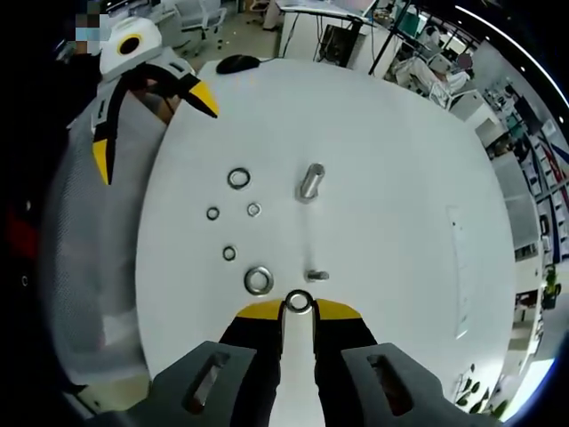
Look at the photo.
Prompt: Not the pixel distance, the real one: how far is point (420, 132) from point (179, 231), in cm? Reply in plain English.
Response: Somewhere around 55.6 cm.

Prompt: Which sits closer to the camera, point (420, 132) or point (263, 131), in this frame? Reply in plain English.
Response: That's point (263, 131).

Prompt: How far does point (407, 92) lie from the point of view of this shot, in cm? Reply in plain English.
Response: Somewhere near 43.6 cm.

